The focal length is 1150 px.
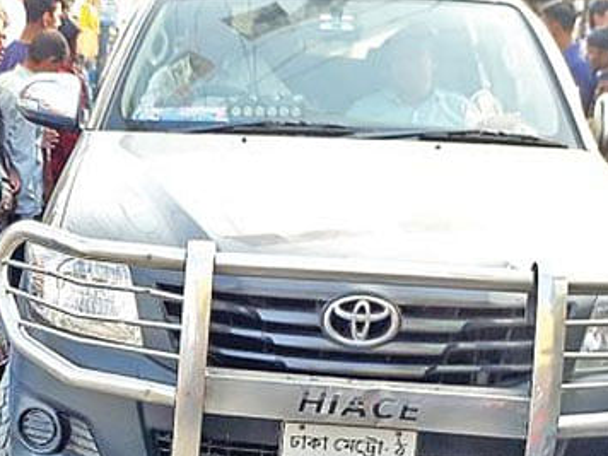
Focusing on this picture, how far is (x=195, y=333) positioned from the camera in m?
2.60

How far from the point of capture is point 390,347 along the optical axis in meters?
2.71

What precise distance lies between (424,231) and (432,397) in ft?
1.45

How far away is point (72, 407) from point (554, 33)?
6.04 m

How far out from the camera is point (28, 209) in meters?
5.58

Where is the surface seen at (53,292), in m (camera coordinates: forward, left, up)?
(2.90, 0.64, -0.17)

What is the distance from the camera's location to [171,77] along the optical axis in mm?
3901

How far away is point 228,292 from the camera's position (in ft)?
8.93

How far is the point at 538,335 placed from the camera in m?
2.64

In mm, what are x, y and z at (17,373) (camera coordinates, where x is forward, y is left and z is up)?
(2984, 754, -383)

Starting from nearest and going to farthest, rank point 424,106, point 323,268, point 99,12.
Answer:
1. point 323,268
2. point 424,106
3. point 99,12

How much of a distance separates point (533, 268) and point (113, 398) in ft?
3.41

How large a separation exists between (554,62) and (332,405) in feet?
6.35

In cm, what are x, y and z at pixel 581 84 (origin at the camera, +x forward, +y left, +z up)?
(744, -175, 90)

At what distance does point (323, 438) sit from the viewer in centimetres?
270

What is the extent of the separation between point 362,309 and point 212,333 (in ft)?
1.19

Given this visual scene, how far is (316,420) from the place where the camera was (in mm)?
2662

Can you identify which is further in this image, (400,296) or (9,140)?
(9,140)

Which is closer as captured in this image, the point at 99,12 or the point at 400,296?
the point at 400,296

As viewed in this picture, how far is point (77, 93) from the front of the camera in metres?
4.03

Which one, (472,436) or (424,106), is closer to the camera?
(472,436)

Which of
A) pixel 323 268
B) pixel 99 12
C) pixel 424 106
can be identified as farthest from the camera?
pixel 99 12

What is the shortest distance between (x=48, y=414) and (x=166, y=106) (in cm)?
126
